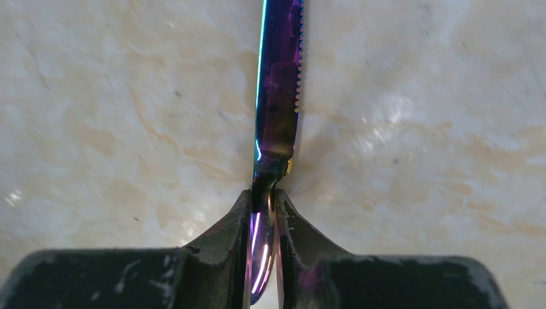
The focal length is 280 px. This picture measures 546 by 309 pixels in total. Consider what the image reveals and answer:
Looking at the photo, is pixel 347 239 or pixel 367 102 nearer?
pixel 367 102

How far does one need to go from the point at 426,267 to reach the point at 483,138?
0.121 metres

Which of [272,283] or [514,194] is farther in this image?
[272,283]

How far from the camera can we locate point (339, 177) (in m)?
0.138

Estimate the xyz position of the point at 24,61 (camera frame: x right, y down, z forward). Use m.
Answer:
(-0.113, -0.043, 0.126)

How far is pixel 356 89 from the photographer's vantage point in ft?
0.390

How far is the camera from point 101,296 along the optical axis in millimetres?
30

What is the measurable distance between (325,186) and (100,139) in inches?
4.59

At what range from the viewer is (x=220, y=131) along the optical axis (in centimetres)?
13.3

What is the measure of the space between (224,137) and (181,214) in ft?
0.182

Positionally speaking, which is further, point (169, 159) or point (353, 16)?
point (169, 159)

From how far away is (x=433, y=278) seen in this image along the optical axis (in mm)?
32

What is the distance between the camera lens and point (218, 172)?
5.62 inches

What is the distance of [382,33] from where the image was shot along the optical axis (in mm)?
109

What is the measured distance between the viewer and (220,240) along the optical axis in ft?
0.266

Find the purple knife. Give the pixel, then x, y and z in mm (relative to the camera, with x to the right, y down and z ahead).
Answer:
(279,96), at (3, -25, 119)

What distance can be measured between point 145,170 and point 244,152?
0.055m

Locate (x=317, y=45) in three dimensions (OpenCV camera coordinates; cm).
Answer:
(1.8, -4.5, 11.3)
